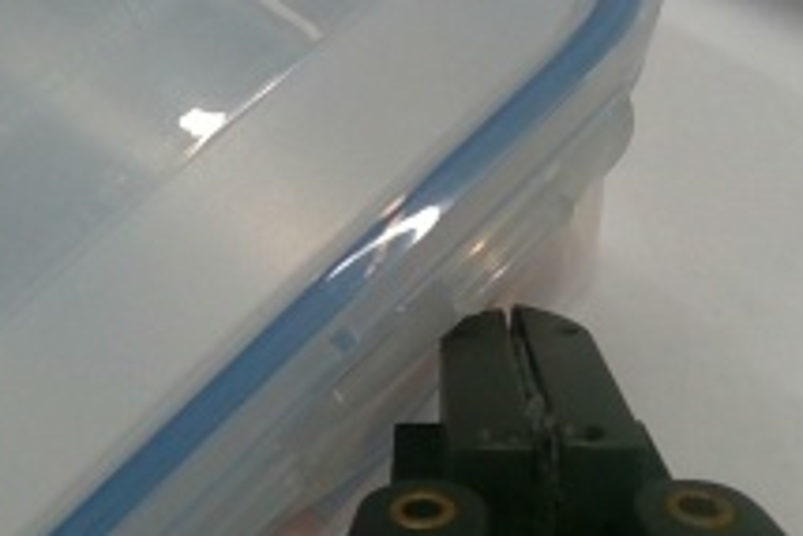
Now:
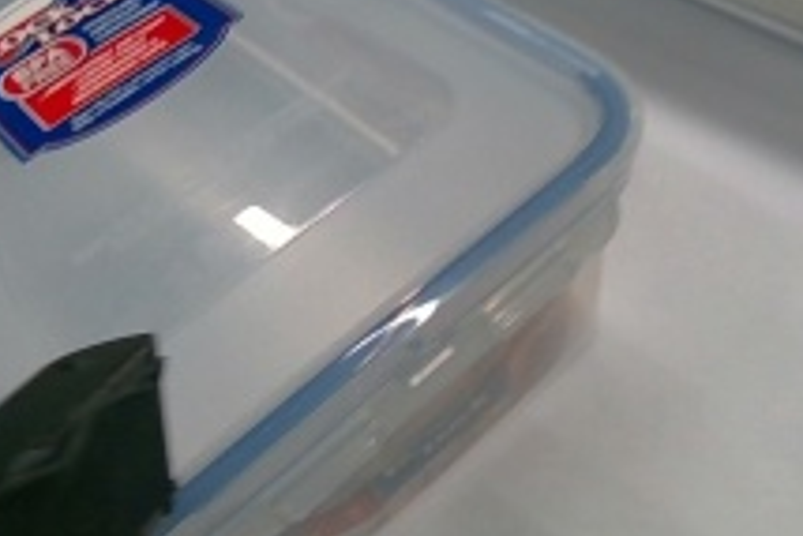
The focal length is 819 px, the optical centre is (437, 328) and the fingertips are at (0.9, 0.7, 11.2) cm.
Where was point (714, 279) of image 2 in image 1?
[741, 189]
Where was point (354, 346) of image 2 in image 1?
[290, 310]
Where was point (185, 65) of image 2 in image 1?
out of view
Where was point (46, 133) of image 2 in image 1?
out of view
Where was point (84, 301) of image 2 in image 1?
out of view
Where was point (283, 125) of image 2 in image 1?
[156, 16]
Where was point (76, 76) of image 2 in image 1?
out of view
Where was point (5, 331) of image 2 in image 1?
out of view
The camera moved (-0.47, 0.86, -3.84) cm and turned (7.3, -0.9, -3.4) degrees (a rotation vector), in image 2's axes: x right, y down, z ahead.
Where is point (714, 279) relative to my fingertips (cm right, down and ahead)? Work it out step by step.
Match in image 1: (741, 189)
Lens distortion: small
Corrected for the turn = (741, 189) rotated by (-7.3, 0.9, 3.4) degrees = (757, 313)
Parallax in x = 757 - 714 = 43 px
Pixels from centre = 757 - 437 = 320 px
Depth = (focal length × move right - pixels from centre × move ahead) / parallax = (819 × (-0.47) - 320 × (-3.84)) / 43 = (-384.93 - (-1228.8)) / 43 = 843.87 / 43 = 19.6 cm
Right of the camera = (x - centre x) × depth / focal length = (714 - 437) × 19.6 / 819 = 6.6 cm
Down from the camera = (y - centre y) × depth / focal length = (279 - 328) × 19.6 / 819 = -1.2 cm
From the fingertips = (right, down, depth) - fingertips = (6.6, -1.2, 19.6) - (0.9, 0.7, 11.2) = (5.7, -1.9, 8.4) cm
Between the fingers? no
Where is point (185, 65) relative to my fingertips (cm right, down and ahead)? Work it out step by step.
Match in image 1: out of view, so can't triangulate
Depth ≈ 16.2 cm
Right of the camera = (x - centre x) × depth / focal length = (185 - 437) × 16.2 / 819 = -5.0 cm
Down from the camera = (y - centre y) × depth / focal length = (65 - 328) × 16.2 / 819 = -5.2 cm
From the fingertips = (right, down, depth) - fingertips = (-5.0, -5.2, 16.2) - (0.9, 0.7, 11.2) = (-5.9, -5.9, 5.0) cm
Between the fingers? no
